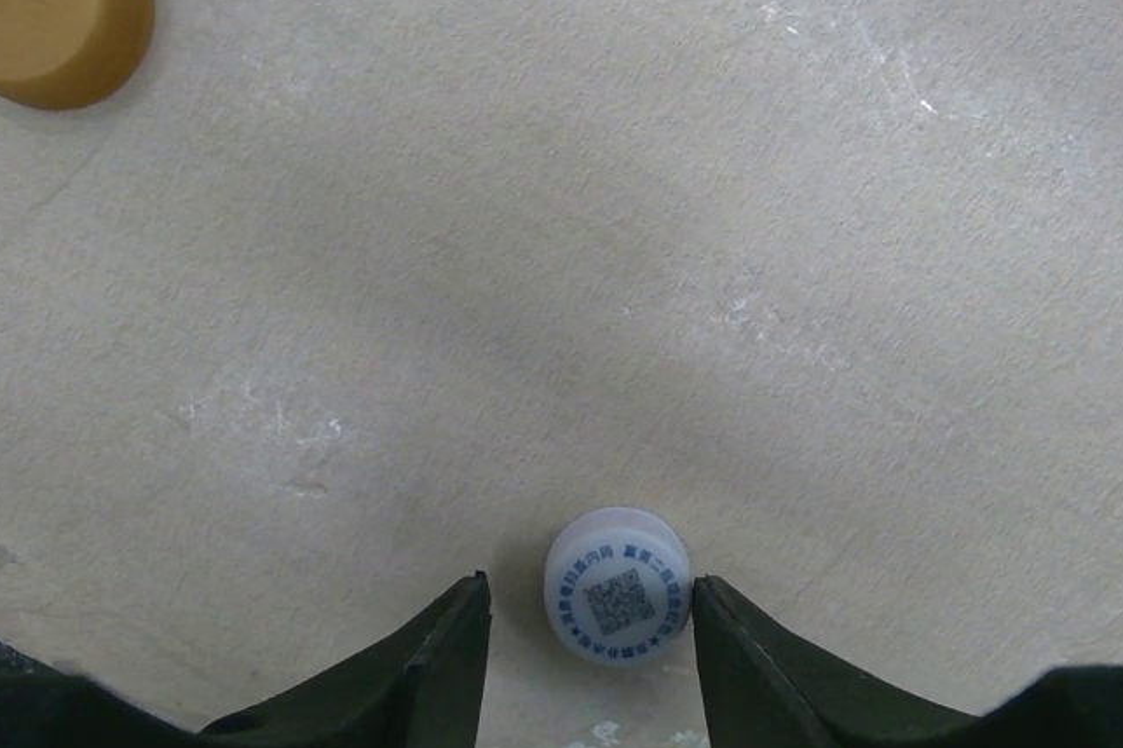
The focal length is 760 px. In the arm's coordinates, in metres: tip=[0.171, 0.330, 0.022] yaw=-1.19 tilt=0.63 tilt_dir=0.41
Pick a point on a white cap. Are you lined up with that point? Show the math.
White cap: at (618, 571)
Spot straight below the gripper: (590, 604)
Error right in the picture ~ 0.006 m
Error up in the picture ~ 0.006 m
Picture right, in the arm's axes = (cos(yaw), sin(yaw)) = (cos(-1.19), sin(-1.19)) = (0.372, -0.928)
Picture up, in the arm's axes = (-sin(yaw), cos(yaw)) = (0.928, 0.372)
Move = error right * picture right + error up * picture up = 0.006 * (0.372, -0.928) + 0.006 * (0.928, 0.372) = (0.008, -0.003) m
Goal = tip + move = (0.171, 0.330) + (0.008, -0.003) = (0.179, 0.327) m
Distance to move = sqrt(0.008**2 + (-0.003)**2) = 0.009 m
Lined up (within 0.02 m)? 0.009 < 0.02, so yes
